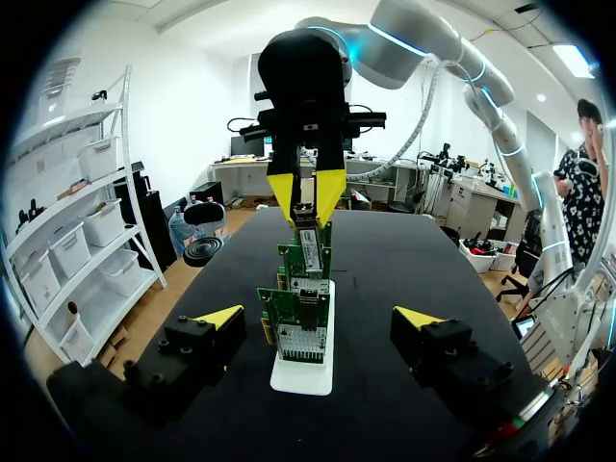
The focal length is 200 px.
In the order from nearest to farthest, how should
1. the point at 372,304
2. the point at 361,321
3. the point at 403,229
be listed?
the point at 361,321 → the point at 372,304 → the point at 403,229

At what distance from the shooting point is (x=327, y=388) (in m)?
0.205

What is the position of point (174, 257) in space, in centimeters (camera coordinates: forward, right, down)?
(163.0, -140.4, 21.7)

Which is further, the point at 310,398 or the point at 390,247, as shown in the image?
the point at 390,247

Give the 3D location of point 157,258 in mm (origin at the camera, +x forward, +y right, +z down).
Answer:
(1398, -1440, 207)

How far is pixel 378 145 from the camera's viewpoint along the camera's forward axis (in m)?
2.654

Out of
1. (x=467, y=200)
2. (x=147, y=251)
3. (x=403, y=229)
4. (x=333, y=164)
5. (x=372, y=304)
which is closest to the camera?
(x=333, y=164)

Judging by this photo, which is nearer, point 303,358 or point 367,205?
point 303,358

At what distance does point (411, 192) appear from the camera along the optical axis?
261.0cm

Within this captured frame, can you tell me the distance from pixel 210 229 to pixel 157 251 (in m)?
0.597

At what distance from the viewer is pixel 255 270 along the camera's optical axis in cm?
43.1

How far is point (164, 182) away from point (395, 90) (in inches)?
128.32

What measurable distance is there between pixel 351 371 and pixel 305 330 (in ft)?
0.393

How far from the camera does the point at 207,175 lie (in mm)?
2497

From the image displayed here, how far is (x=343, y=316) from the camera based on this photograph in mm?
324

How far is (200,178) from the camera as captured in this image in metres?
2.365

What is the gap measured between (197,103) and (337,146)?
2.880 metres

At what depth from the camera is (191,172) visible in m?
2.150

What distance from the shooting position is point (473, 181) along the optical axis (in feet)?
4.917

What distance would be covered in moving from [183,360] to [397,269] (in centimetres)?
45.3

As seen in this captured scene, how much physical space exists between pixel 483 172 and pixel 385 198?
5.405 ft

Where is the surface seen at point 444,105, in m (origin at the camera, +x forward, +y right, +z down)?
(2.157, 1.933, -1.984)

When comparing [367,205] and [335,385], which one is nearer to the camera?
[335,385]
